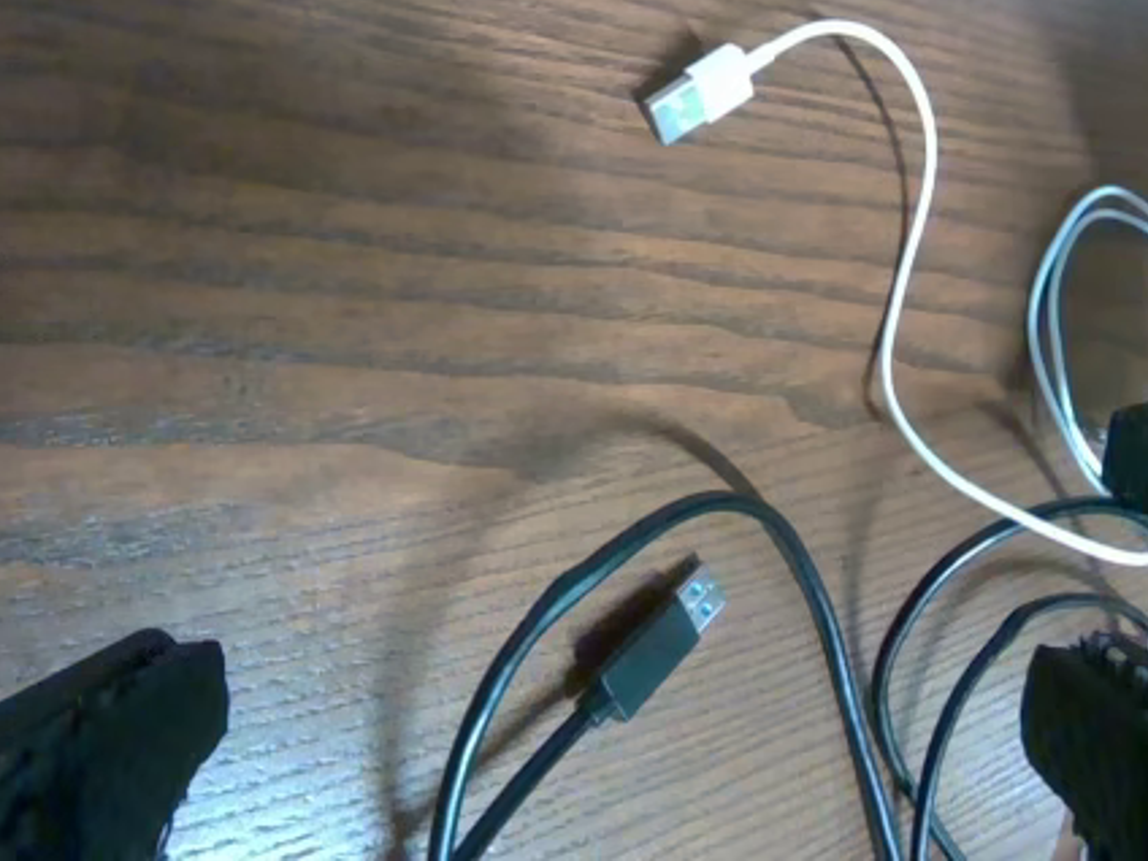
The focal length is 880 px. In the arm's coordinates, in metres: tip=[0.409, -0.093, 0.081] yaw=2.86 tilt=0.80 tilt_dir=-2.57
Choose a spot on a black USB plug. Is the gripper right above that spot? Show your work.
Black USB plug: pixel (661, 643)
Where the gripper would land: (360, 591)
Offset right in the picture ~ 0.066 m
Offset up in the picture ~ -0.014 m
Picture right, in the arm's axes = (cos(yaw), sin(yaw)) = (cos(2.86), sin(2.86)) = (-0.961, 0.278)
Picture up, in the arm's axes = (-sin(yaw), cos(yaw)) = (-0.278, -0.961)
Move = offset right * picture right + offset up * picture up = 0.066 * (-0.961, 0.278) + (-0.014) * (-0.278, -0.961) = (-0.060, 0.032) m
Goal = tip + move = (0.409, -0.093) + (-0.060, 0.032) = (0.349, -0.061) m
Length of the move = sqrt((-0.060)**2 + 0.032**2) = 0.068 m
Lined up (within 0.02 m)? 0.068 >= 0.02, so no
